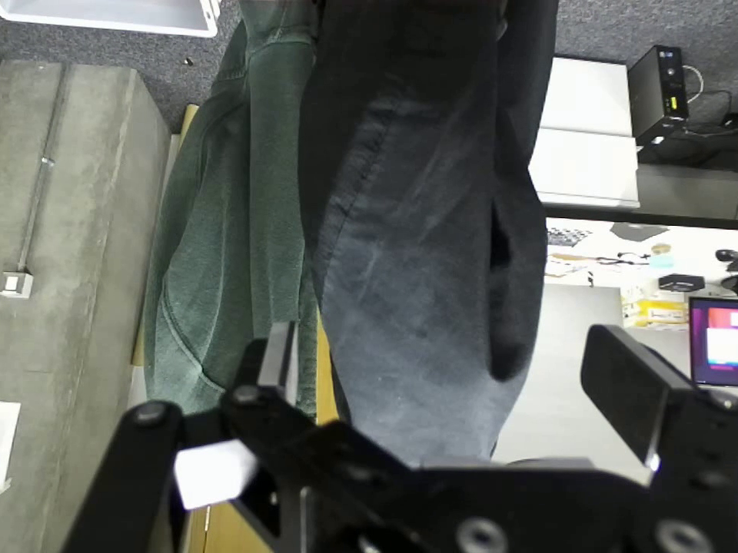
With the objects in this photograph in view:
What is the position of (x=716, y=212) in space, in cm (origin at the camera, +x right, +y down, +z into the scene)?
(174.1, -32.4, 277.3)

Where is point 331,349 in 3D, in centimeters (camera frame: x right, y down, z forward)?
(-1.5, 2.9, 20.8)

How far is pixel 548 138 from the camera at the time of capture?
2.012 meters

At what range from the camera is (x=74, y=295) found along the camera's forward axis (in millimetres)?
1946

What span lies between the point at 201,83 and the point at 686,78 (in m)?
2.026

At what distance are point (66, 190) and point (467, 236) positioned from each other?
2282mm

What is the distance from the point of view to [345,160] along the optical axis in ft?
0.580

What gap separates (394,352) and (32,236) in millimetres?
2248

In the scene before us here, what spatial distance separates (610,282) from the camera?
2.504 metres

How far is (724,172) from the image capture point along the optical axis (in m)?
2.831

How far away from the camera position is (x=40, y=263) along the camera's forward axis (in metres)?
1.967

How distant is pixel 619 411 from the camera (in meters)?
0.149

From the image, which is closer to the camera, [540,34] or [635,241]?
[540,34]

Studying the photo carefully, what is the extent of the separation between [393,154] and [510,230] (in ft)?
0.156

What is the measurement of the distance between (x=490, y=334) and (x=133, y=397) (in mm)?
2515

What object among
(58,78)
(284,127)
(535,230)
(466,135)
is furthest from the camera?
(58,78)

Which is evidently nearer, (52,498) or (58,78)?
(52,498)

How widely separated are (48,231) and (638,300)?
2.583 meters

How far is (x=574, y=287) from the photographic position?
2716 millimetres

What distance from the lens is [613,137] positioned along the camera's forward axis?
2.036 metres

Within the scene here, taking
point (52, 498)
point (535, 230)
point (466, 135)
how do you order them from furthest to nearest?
1. point (52, 498)
2. point (535, 230)
3. point (466, 135)

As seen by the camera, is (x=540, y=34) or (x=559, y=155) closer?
(x=540, y=34)

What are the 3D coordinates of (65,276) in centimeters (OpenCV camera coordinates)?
(-117.3, -0.2, 196.2)
